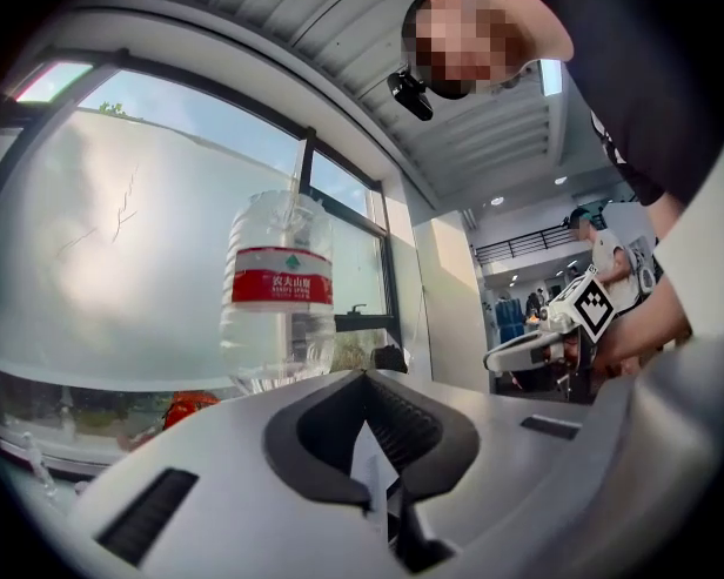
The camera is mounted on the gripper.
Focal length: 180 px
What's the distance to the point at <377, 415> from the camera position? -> 0.09 m, roughly.
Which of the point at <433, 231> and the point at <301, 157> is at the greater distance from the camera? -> I'd go with the point at <433, 231>.
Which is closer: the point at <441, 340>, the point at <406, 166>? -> The point at <441, 340> is closer.
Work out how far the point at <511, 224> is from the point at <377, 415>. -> Approximately 8.25 m.
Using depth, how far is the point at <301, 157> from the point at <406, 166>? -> Best guess: 1.23 m.
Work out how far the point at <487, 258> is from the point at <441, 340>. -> Straight line: 6.82 m.
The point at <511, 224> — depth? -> Depth: 5.40 m.
